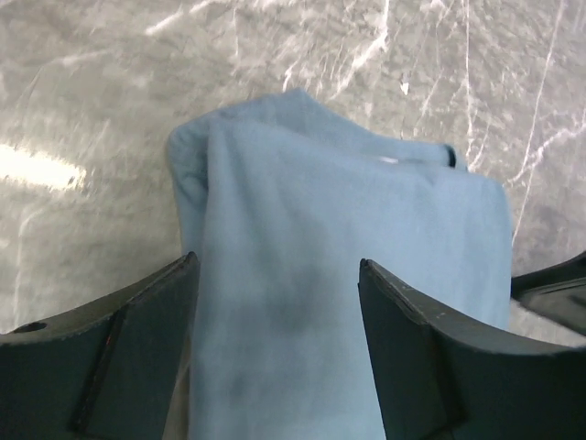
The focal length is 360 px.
Which one is more distant from the lens: the spot at (563,317) or the spot at (215,102)? -> the spot at (563,317)
Which of the two, the spot at (62,170) or the spot at (168,214), is further from the camera? -> the spot at (168,214)
depth from camera for the spot at (321,426) -> 7.8 inches
Compute the depth of the spot at (142,115) in camera coordinates. -> 7.2 inches
Give me the range from the camera to the spot at (200,201). -> 7.6 inches
how far is it the spot at (200,201) to the spot at (321,426) -> 5.6 inches
